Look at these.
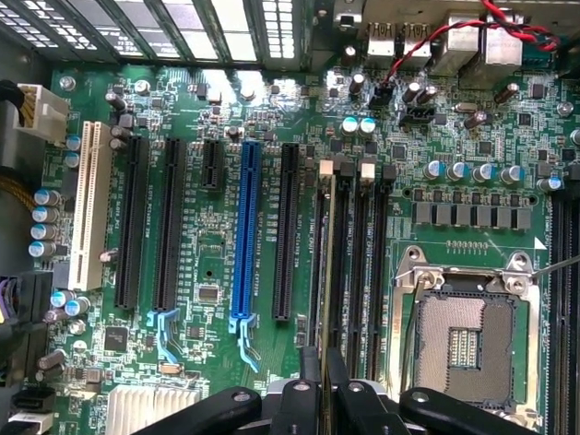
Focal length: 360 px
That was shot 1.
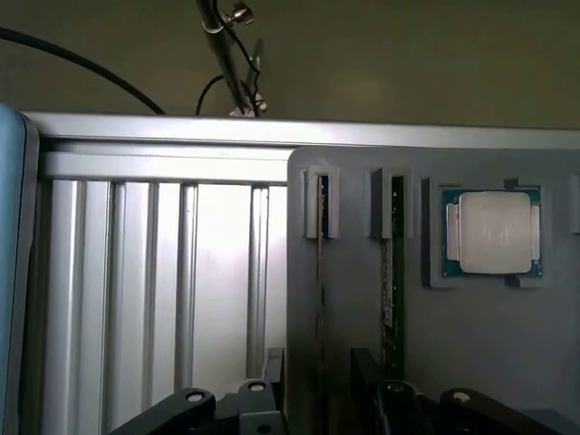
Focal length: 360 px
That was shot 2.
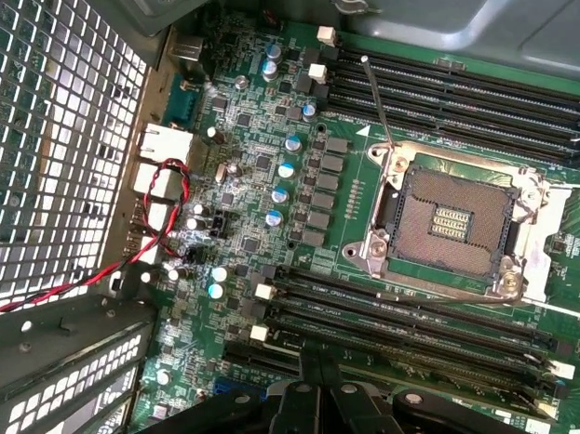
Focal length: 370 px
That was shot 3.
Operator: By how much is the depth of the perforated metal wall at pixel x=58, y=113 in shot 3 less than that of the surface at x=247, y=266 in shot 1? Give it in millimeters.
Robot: 62 mm
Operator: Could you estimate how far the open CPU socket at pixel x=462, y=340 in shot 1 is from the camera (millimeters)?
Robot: Approximately 186 mm
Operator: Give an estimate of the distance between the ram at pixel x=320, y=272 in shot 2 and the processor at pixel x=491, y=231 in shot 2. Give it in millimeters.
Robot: Approximately 90 mm
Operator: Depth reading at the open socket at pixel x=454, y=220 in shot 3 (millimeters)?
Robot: Approximately 197 mm
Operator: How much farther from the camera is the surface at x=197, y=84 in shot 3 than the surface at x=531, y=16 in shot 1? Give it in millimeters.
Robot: 39 mm
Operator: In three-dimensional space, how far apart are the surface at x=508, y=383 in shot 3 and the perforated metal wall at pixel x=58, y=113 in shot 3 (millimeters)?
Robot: Approximately 234 mm
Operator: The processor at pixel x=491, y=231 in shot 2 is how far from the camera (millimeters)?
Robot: Approximately 181 mm
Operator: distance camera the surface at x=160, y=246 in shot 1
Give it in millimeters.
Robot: Approximately 191 mm
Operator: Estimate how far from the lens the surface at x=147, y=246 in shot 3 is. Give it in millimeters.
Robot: Approximately 183 mm
